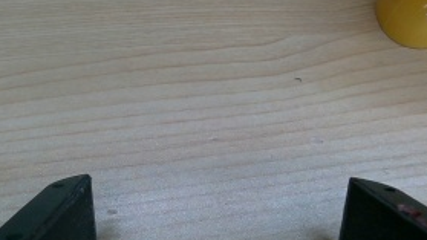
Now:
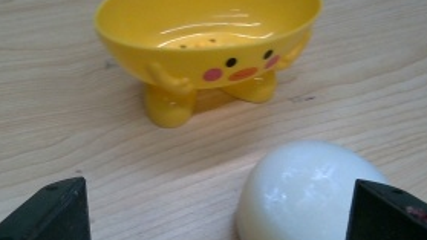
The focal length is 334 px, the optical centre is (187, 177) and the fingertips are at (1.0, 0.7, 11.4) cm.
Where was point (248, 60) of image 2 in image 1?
out of view
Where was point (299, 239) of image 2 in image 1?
out of view
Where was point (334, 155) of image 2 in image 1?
out of view
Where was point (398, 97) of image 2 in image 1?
out of view
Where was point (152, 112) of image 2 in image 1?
[394, 25]
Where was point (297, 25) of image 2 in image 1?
out of view
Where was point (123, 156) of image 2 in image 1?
[354, 72]
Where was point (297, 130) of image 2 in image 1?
out of view
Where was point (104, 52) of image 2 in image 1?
out of view
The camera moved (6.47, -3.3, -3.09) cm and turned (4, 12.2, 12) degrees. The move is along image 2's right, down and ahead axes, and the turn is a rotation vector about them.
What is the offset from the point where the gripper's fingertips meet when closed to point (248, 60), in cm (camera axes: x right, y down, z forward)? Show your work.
In image 1: out of view, so can't triangulate
Estimated depth ≈ 16.2 cm
Right of the camera = (x - centre x) × depth / focal length = (248 - 187) × 16.2 / 334 = 3.0 cm
Down from the camera = (y - centre y) × depth / focal length = (60 - 177) × 16.2 / 334 = -5.7 cm
From the fingertips = (right, down, depth) - fingertips = (3.0, -5.7, 16.2) - (1.0, 0.7, 11.4) = (2.0, -6.4, 4.8) cm
Is that point where the fingertips would close? no
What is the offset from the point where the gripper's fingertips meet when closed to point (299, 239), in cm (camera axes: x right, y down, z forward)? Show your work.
In image 1: out of view, so can't triangulate
Estimated depth ≈ 12.7 cm
Right of the camera = (x - centre x) × depth / focal length = (299 - 187) × 12.7 / 334 = 4.3 cm
Down from the camera = (y - centre y) × depth / focal length = (239 - 177) × 12.7 / 334 = 2.4 cm
From the fingertips = (right, down, depth) - fingertips = (4.3, 2.4, 12.7) - (1.0, 0.7, 11.4) = (3.3, 1.7, 1.3) cm
Is that point where the fingertips would close? no
